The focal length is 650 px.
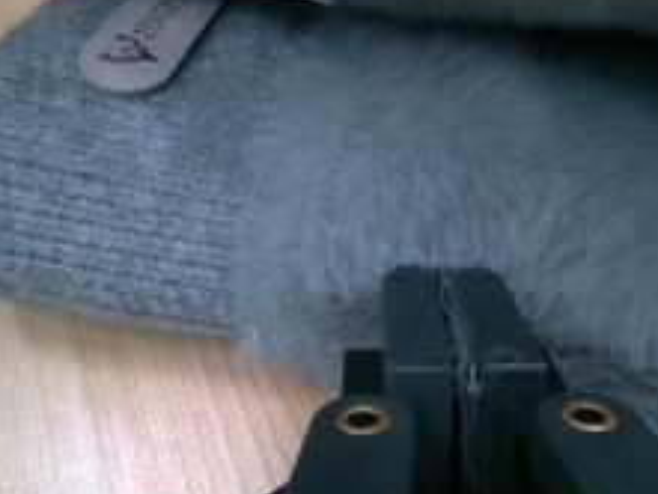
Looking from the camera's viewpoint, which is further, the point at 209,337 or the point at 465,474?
the point at 209,337

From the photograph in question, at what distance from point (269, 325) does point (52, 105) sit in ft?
0.218

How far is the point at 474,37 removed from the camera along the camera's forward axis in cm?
12.0

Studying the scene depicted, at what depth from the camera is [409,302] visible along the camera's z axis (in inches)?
3.43

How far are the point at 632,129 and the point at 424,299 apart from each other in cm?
5.4

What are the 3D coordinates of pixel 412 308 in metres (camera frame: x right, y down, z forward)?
(0.011, 0.008, 0.086)

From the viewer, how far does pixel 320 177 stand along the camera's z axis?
0.338ft

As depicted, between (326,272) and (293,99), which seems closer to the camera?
(326,272)

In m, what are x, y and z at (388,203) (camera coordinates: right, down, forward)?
(0.009, -0.007, 0.098)

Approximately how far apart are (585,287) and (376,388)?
3.5 cm

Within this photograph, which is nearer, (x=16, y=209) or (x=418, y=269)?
(x=418, y=269)

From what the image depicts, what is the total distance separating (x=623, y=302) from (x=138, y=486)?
8.5 cm

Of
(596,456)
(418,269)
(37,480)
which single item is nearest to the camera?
(596,456)

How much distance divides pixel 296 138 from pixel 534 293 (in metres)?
0.047

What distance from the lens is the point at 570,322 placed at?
90mm

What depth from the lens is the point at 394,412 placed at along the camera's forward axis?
6.9cm

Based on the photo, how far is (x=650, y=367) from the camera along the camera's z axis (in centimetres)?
8.6

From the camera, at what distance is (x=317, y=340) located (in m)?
0.096

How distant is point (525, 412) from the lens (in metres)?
0.073

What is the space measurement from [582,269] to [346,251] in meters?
0.035

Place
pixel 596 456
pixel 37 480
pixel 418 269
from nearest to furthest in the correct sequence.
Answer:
pixel 596 456 → pixel 418 269 → pixel 37 480

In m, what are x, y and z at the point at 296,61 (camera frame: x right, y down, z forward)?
(-0.006, -0.036, 0.129)

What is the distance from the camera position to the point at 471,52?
0.393 feet
